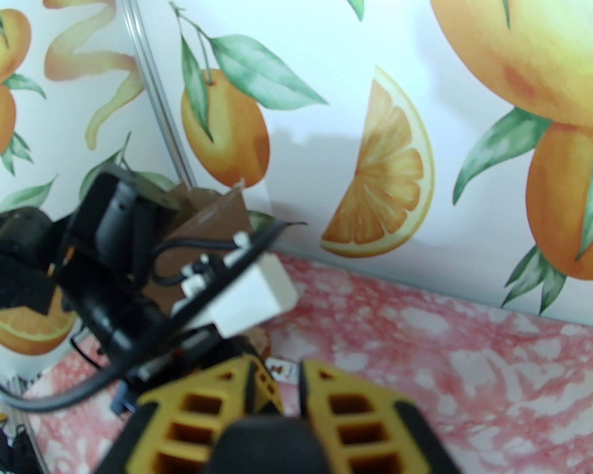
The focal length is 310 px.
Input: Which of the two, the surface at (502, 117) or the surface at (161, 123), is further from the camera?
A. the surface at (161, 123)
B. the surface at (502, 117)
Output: A
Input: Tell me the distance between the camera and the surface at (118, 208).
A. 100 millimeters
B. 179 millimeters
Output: B
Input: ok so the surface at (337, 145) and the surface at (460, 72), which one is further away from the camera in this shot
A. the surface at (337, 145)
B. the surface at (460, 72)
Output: A
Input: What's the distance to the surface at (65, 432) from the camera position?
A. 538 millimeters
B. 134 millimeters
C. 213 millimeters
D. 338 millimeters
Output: D
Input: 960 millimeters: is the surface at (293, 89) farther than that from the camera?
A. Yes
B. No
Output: B
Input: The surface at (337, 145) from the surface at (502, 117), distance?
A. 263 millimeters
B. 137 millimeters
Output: A
